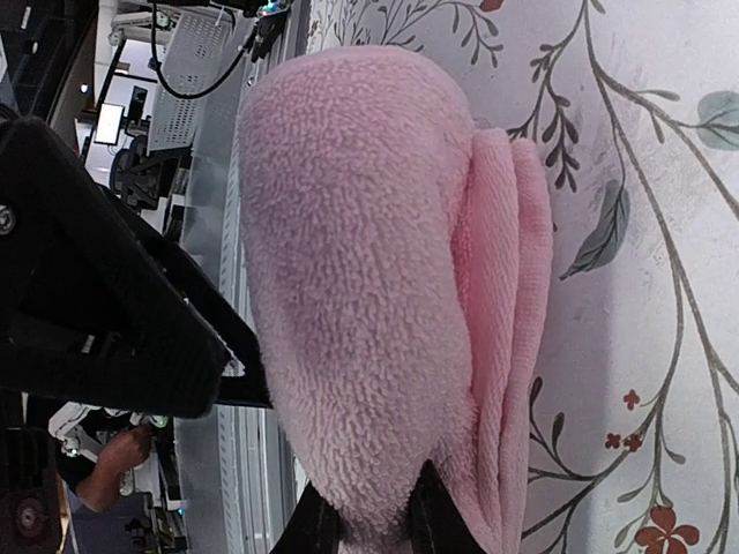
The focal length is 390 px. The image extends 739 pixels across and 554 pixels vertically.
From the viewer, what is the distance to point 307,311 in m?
0.07

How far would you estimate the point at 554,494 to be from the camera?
0.08 metres

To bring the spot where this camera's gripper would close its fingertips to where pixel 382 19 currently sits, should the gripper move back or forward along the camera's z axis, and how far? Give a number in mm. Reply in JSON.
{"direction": "forward", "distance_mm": 78}

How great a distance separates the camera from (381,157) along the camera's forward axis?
0.237 feet

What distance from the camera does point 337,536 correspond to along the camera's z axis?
0.202 feet

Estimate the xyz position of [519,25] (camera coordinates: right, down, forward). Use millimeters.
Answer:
(47, -79, 102)

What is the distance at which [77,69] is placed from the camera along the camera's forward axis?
3010mm

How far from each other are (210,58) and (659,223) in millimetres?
787

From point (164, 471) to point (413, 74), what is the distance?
874 millimetres

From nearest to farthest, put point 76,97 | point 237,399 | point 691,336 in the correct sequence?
point 691,336, point 237,399, point 76,97

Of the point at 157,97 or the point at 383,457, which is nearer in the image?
the point at 383,457

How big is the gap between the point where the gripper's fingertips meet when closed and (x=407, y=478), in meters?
0.03

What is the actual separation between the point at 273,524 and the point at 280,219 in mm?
242

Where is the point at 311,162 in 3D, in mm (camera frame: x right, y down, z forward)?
(-11, -21, 71)

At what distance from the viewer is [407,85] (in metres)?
0.08

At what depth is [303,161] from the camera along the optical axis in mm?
71

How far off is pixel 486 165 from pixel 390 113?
28 mm

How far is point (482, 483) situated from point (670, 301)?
0.06 metres

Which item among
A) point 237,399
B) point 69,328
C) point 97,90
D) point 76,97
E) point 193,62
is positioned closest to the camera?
point 69,328

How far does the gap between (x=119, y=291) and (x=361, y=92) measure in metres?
0.06

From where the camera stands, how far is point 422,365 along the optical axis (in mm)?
72

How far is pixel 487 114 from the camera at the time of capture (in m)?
0.11

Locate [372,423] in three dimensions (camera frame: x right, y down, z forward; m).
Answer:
(0.000, 0.028, 0.070)

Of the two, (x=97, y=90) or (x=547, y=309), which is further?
(x=97, y=90)

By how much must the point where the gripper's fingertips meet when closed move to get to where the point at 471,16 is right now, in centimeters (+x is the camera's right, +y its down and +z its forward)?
(3.5, -14.7, 2.7)

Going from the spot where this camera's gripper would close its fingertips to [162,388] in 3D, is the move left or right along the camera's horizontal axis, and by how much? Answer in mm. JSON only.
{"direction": "left", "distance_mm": 42}

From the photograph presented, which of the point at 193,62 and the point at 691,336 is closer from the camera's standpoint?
the point at 691,336
